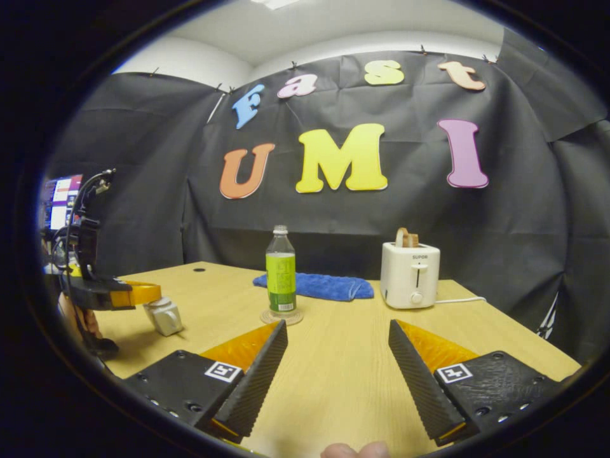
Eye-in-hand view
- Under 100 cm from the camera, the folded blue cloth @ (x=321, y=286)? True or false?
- true
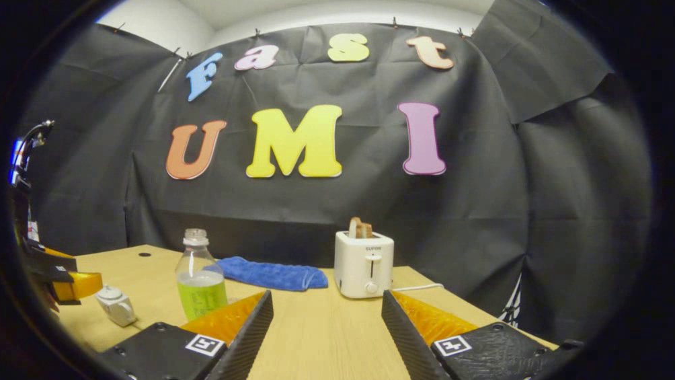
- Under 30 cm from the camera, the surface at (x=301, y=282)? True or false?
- false
